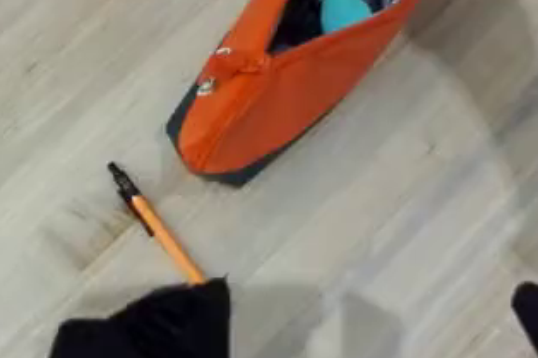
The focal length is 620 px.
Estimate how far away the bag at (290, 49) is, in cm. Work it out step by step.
Actual span ≈ 9.3 cm
Endpoints: (243, 11), (345, 93)
Span in the image = √((345 − 243)² + (93 − 11)²) = 131 px
Depth = focal length × actual span ÷ span in the image = 620 × 9.3 ÷ 131 = 44.0 cm
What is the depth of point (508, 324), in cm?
48.9
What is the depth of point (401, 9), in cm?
42.1
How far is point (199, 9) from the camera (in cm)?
50.5
